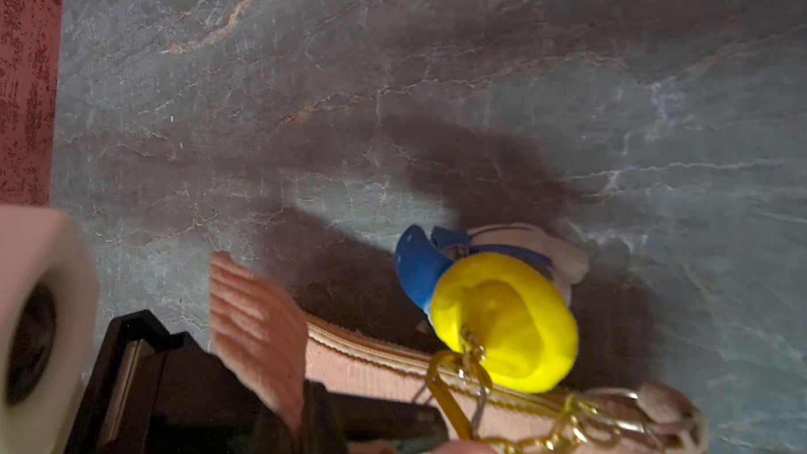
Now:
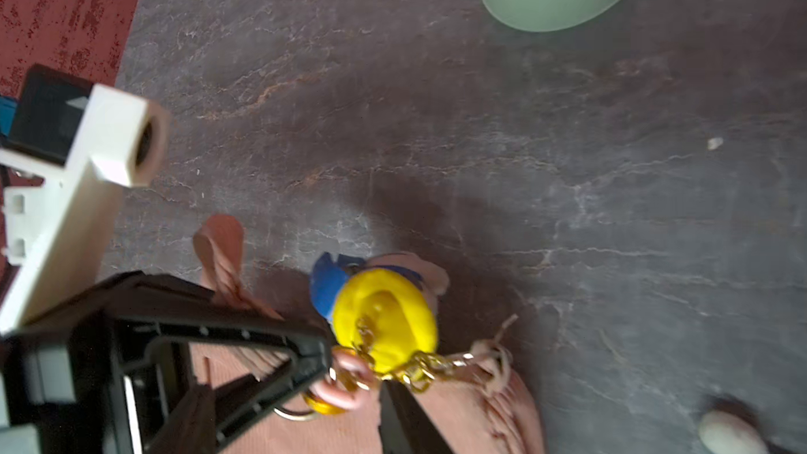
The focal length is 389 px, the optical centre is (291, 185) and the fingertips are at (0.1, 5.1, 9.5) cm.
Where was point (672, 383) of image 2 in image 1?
[781, 322]
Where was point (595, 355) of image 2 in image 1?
[677, 294]
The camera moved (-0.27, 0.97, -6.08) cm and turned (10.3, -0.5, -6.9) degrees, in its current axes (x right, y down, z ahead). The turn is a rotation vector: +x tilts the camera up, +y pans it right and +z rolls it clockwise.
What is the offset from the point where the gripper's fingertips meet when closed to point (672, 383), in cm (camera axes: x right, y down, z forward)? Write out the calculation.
In image 1: (781, 322)
Lens distortion: small
Corrected for the turn = (781, 322) rotated by (-10.3, 0.5, 6.9) degrees = (814, 477)
Disparity in x = 814 - 672 = 142 px
Pixels from centre = 814 - 291 = 523 px
Depth = (focal length * move right - pixels from centre * move ahead) / disparity = (389 * (-0.27) - 523 * (-6.08)) / 142 = (-105.03 - (-3179.84)) / 142 = 3074.81 / 142 = 21.7 cm
Right of the camera ≈ 21.3 cm
Down from the camera ≈ 10.3 cm
Offset = (right, down, depth) - fingertips = (21.3, 10.3, 21.7) - (0.1, 5.1, 9.5) = (21.2, 5.2, 12.2) cm
Between the fingers? no
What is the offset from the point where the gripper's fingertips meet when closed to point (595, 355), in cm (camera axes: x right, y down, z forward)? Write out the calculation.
In image 1: (677, 294)
Lens distortion: small
Corrected for the turn = (677, 294) rotated by (-10.3, 0.5, 6.9) degrees = (695, 428)
Disparity in x = 695 - 595 = 100 px
Pixels from centre = 695 - 291 = 404 px
Depth = (focal length * move right - pixels from centre * move ahead) / disparity = (389 * (-0.27) - 404 * (-6.08)) / 100 = (-105.03 - (-2456.32)) / 100 = 2351.29 / 100 = 23.5 cm
Right of the camera ≈ 18.4 cm
Down from the camera ≈ 9.6 cm
Offset = (right, down, depth) - fingertips = (18.4, 9.6, 23.5) - (0.1, 5.1, 9.5) = (18.3, 4.5, 14.0) cm
Between the fingers? no
